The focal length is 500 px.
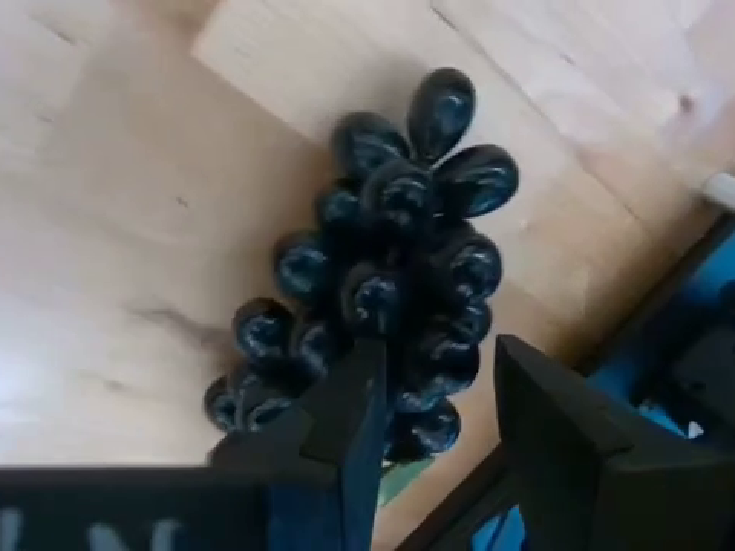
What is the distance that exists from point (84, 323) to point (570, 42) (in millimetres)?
143

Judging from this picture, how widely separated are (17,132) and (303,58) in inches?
2.37

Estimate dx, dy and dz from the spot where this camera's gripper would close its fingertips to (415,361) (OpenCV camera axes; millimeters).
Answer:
(-6, 1, 4)

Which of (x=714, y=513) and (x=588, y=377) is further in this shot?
(x=588, y=377)

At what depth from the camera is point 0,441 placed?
0.137 m

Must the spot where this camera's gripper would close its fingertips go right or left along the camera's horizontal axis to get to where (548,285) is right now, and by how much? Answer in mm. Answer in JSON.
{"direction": "right", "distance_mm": 46}

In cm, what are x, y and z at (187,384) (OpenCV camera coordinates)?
(-5.1, 3.1, 14.4)

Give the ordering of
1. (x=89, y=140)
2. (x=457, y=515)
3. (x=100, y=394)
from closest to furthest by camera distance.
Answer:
(x=89, y=140) → (x=100, y=394) → (x=457, y=515)

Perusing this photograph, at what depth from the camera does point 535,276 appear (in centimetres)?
16.5

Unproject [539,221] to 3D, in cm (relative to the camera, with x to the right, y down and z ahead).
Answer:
(5.5, -1.7, 15.3)

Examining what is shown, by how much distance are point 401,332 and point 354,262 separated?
0.020 meters

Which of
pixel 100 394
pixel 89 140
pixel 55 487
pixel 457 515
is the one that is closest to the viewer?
pixel 55 487

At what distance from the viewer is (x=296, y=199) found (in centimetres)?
12.6

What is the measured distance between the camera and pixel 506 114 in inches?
5.19

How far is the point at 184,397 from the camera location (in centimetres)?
14.6

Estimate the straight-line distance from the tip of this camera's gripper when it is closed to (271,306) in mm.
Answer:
50

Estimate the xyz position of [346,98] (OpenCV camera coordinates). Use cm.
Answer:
(-0.5, -4.2, 11.7)

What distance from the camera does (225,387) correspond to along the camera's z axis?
142 mm

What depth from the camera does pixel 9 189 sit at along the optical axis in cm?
10.8

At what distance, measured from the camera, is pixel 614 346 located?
175 millimetres

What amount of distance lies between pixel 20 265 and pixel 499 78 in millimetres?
123

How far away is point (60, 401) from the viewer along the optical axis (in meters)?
0.135

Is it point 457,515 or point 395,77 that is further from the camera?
point 457,515

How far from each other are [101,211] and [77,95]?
0.025 m

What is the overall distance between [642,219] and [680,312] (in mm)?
38

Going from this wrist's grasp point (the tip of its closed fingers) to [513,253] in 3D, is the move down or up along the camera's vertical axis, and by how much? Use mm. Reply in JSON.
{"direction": "up", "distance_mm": 26}
